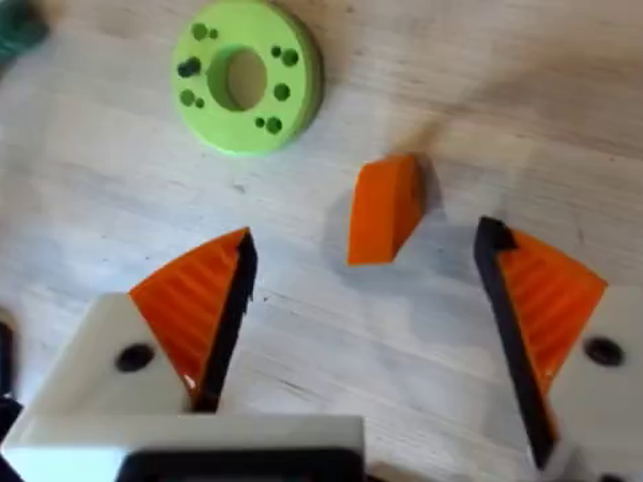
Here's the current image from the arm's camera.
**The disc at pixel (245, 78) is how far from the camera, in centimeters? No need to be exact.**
30

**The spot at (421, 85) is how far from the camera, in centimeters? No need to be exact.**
28

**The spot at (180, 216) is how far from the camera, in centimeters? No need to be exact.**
34

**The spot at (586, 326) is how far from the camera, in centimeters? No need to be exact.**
17

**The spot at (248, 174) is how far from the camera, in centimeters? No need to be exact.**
32

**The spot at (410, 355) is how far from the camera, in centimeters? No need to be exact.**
31

